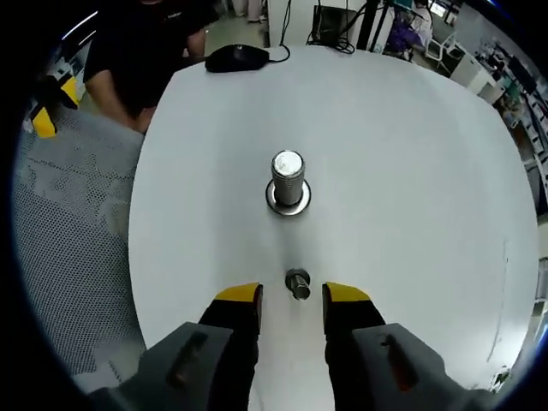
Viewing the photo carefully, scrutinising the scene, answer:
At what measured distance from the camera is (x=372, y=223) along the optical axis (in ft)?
0.51

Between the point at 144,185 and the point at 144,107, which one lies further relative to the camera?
the point at 144,107

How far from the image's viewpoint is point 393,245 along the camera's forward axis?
149mm

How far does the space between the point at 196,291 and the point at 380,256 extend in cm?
17.7

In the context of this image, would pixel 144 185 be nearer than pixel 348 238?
No

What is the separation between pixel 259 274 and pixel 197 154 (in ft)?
0.48

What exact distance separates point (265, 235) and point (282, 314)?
7.4 cm

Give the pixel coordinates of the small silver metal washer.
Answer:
(296, 283)

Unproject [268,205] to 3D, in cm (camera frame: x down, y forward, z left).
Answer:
(0.0, 16.4, 1.3)

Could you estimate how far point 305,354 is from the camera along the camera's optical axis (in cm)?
12.5

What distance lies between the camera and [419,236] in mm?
150

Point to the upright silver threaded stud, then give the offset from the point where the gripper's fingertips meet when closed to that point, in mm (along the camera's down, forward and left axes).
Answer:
(288, 177), offset (-71, -29, 8)

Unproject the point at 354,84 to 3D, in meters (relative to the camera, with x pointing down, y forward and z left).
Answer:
(-0.183, 0.212, -0.108)

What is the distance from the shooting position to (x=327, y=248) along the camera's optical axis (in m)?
0.15

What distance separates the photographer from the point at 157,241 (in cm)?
15.8

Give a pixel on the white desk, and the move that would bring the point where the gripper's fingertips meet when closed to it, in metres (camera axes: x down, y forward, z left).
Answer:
(412,171), offset (-0.095, 0.042, -0.139)

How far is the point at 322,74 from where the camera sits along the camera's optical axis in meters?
0.22

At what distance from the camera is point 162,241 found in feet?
0.52

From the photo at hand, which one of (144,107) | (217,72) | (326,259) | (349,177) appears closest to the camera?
(326,259)

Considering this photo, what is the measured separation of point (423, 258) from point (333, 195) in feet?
0.40
